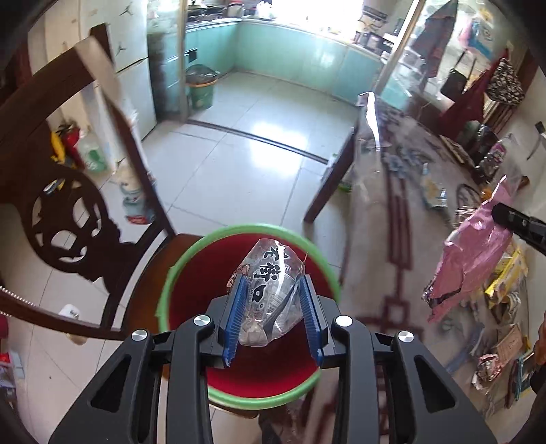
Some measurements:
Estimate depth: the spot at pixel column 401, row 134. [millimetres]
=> roughly 417 mm
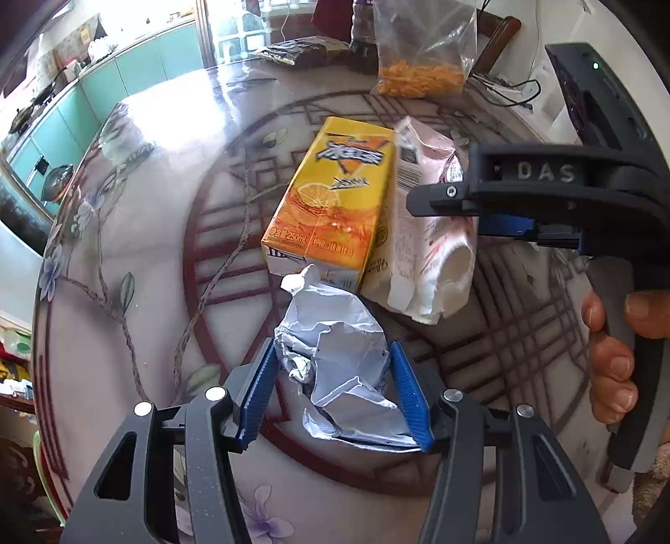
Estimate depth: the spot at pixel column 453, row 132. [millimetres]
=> roughly 248 mm
